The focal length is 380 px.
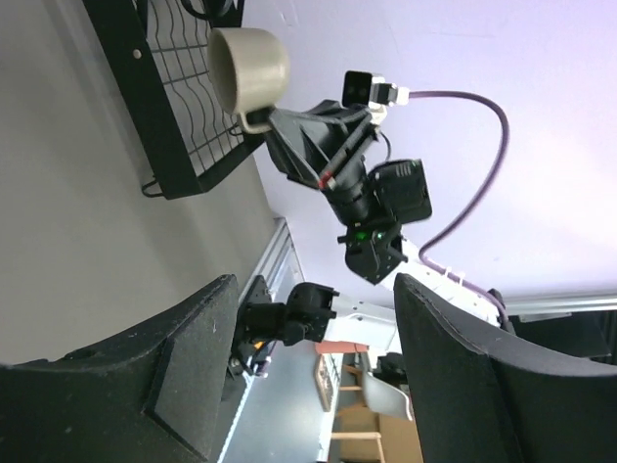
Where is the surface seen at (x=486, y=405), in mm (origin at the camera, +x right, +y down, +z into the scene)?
(31, 31, 66)

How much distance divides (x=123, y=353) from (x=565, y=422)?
7.3 cm

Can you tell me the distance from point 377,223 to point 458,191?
40.7cm

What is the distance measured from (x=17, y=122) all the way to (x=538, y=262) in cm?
93.4

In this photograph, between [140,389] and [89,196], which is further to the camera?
[89,196]

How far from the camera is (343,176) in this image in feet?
1.278

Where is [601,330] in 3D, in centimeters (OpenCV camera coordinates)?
(71.3, 24.0, 90.9)

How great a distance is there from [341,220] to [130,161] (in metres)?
0.256

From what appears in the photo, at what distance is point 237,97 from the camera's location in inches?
12.08

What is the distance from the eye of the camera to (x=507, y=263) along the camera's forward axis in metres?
0.857

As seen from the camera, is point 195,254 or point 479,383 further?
point 195,254

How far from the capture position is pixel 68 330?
0.327 m

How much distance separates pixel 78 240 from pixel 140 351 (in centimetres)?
32.6

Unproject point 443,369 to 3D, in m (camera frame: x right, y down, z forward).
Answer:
(0.032, 0.032, 0.089)

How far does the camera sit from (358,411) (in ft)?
11.668

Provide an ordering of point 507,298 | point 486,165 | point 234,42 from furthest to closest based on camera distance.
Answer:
point 507,298 > point 486,165 > point 234,42

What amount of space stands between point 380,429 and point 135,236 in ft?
11.851

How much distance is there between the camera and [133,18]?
1.198ft

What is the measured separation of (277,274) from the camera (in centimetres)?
80.2

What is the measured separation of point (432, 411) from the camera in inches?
3.88

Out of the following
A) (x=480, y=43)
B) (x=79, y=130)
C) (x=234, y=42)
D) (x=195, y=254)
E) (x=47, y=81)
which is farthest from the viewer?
(x=480, y=43)

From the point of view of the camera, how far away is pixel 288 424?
0.769m

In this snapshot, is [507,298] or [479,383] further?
[507,298]
